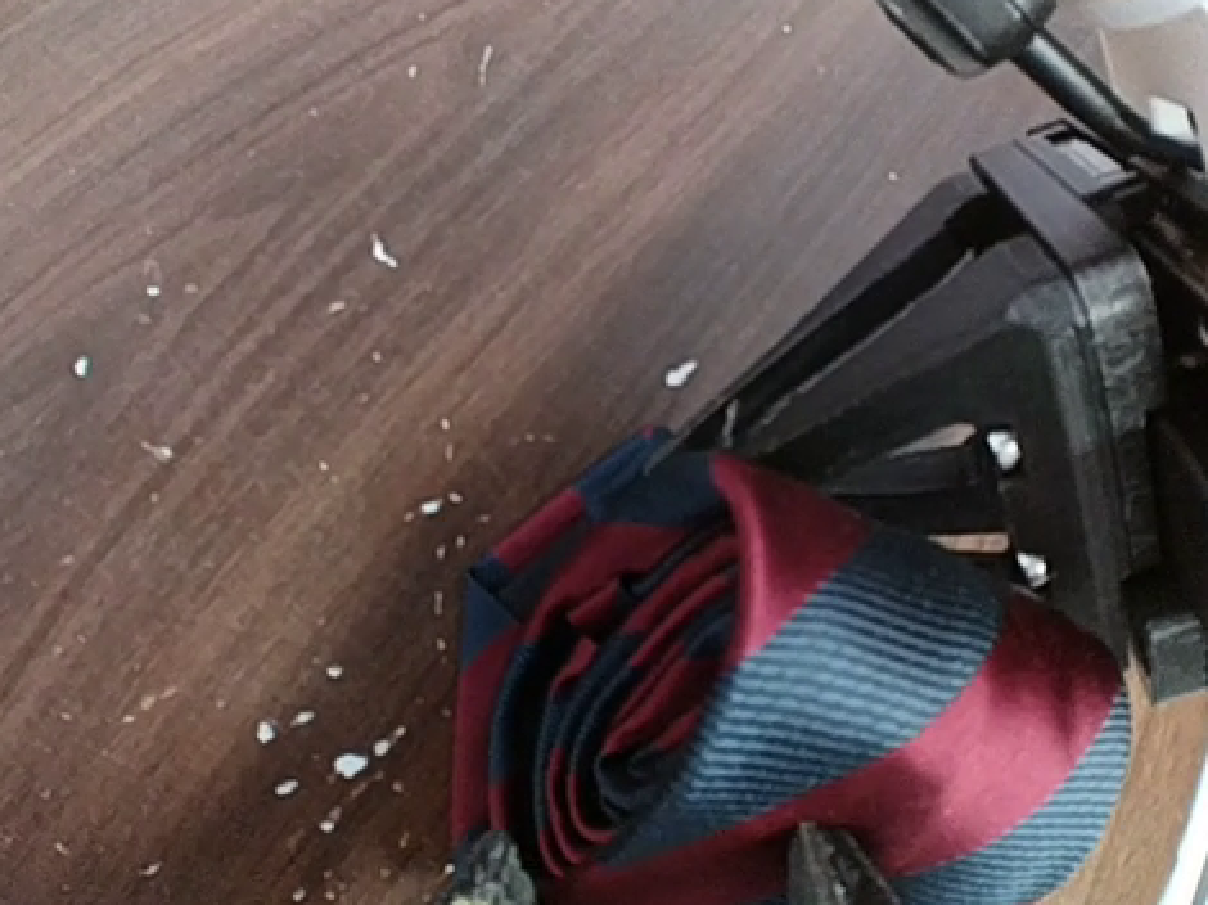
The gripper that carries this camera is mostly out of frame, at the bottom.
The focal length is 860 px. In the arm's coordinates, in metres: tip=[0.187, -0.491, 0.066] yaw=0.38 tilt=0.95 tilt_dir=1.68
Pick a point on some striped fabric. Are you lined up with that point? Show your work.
Striped fabric: at (782, 682)
Spot straight below the gripper: (664, 865)
Offset right in the image ≈ 0.004 m
Offset up in the image ≈ 0.019 m
Image right, in the arm's axes = (cos(yaw), sin(yaw)) = (cos(0.38), sin(0.38)) = (0.929, 0.371)
Image up, in the arm's axes = (-sin(yaw), cos(yaw)) = (-0.371, 0.929)
Move = offset right × image right + offset up × image up = 0.004 × (0.929, 0.371) + 0.019 × (-0.371, 0.929) = (-0.003, 0.019) m
Goal = tip + move = (0.187, -0.491) + (-0.003, 0.019) = (0.184, -0.472) m
Length of the move = √((-0.003)² + 0.019²) = 0.019 m
Lined up (within 0.02 m)? 0.019 < 0.02, so yes
